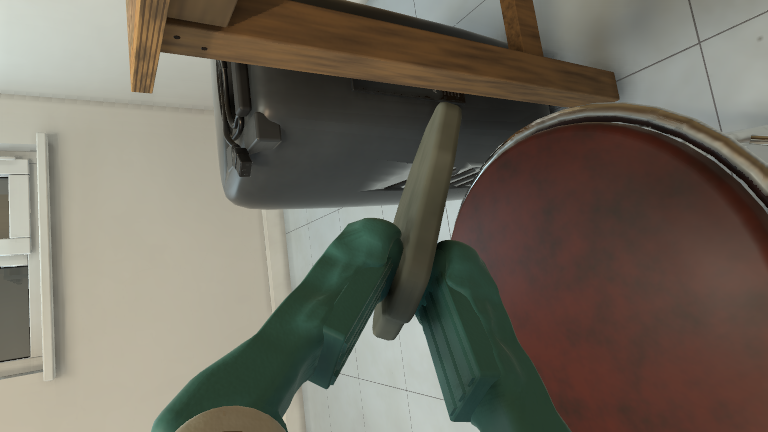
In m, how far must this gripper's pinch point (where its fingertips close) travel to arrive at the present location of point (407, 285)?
0.02

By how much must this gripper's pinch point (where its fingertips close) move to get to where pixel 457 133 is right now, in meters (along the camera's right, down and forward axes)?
(0.014, -0.035, 0.002)

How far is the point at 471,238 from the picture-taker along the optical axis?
1.305 feet

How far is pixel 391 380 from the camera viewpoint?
1.38 metres

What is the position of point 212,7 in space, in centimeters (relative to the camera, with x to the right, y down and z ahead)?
(-14.3, -17.4, 37.3)

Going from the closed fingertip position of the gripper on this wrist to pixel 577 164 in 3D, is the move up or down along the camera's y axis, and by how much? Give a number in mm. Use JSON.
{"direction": "up", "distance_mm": 48}

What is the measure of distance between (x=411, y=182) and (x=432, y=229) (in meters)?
0.04

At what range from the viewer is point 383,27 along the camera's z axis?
1.642 feet

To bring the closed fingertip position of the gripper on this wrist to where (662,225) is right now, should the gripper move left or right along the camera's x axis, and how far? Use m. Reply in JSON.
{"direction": "right", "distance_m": 0.156}

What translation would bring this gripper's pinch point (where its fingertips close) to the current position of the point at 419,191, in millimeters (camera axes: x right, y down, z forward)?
(3, -19, -6)

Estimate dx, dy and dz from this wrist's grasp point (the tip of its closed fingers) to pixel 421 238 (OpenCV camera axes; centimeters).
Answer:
(0.2, -0.7, -1.7)

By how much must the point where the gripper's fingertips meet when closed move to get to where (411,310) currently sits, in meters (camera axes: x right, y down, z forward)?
(0.000, 0.010, -0.017)

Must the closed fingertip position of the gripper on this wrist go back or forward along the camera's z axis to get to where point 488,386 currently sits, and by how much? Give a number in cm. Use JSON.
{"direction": "back", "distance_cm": 3.5}

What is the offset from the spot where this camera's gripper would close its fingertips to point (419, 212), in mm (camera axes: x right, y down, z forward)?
(2, -13, -13)

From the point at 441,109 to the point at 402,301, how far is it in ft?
0.19

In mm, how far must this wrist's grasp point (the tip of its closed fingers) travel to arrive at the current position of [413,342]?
1199

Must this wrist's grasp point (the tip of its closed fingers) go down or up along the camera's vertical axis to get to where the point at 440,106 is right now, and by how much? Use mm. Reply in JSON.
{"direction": "up", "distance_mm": 45}

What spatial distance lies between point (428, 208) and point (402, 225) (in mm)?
25

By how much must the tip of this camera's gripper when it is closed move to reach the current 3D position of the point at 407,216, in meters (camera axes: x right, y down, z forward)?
(0.000, -0.012, 0.005)

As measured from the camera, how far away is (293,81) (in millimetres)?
556
